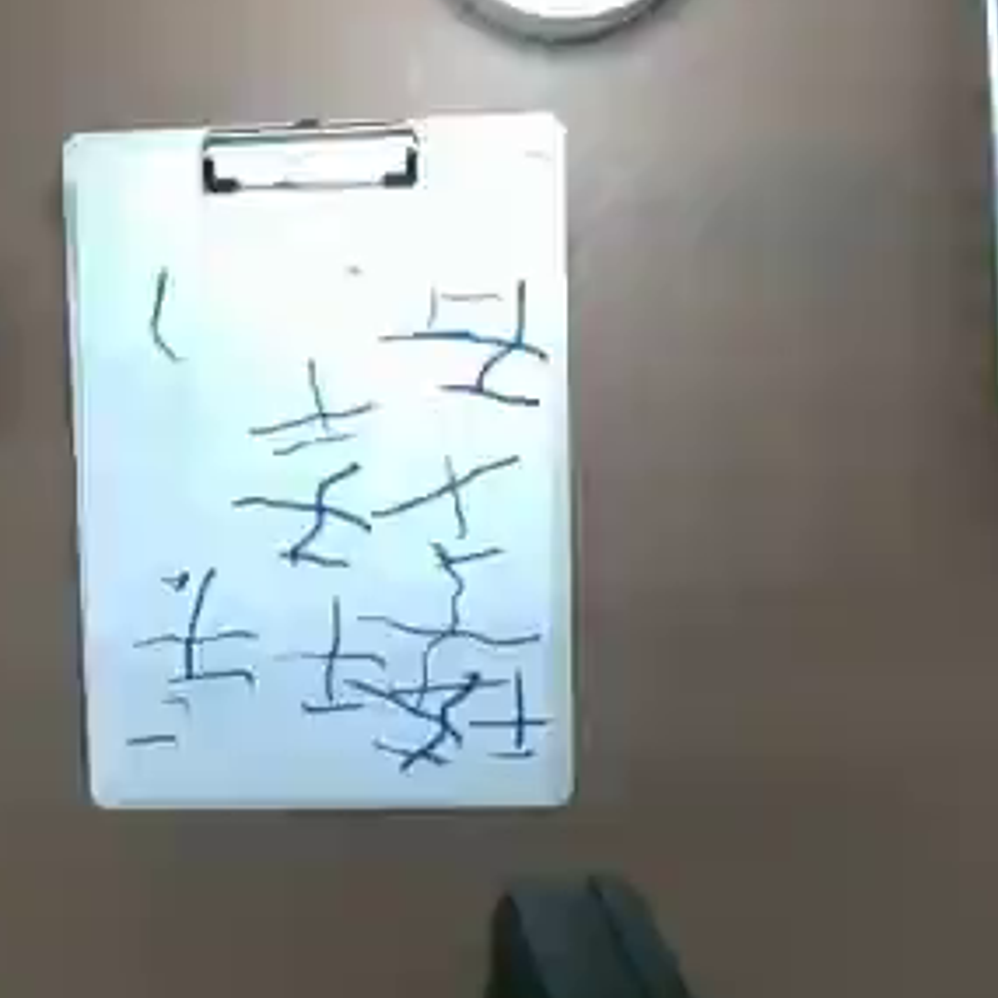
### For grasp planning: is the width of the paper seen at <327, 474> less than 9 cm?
no

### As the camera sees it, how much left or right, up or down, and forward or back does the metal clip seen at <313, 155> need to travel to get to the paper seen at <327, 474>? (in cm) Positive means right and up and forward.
[0.6, -14.0, 1.3]

